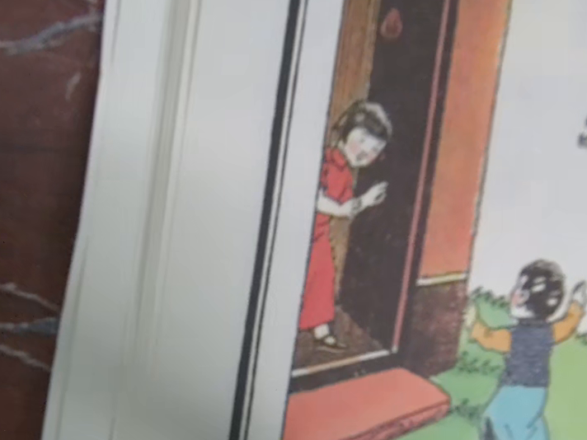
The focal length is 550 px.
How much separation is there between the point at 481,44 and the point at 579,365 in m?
0.058

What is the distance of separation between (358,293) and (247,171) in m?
0.029

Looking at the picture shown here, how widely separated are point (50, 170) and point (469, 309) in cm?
8.0

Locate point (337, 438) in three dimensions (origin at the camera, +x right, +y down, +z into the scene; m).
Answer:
(0.007, 0.038, 0.102)

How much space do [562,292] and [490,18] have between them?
48 millimetres

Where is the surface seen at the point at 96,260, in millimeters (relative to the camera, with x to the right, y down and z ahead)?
(-36, 7, 96)

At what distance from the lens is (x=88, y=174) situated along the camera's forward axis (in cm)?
9.8

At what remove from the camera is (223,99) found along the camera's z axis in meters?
0.102

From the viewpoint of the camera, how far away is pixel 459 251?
0.107 metres

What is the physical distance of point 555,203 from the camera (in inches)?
4.40

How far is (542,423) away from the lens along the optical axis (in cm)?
11.0

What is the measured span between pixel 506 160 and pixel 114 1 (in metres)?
0.076

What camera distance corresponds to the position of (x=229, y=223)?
10.1 cm

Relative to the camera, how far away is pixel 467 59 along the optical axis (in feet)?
0.358

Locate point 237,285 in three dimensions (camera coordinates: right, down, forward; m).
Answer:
(-0.011, 0.011, 0.100)

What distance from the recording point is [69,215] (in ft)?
0.319

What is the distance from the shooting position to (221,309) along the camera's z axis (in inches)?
3.90

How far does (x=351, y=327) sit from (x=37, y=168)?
2.49 inches
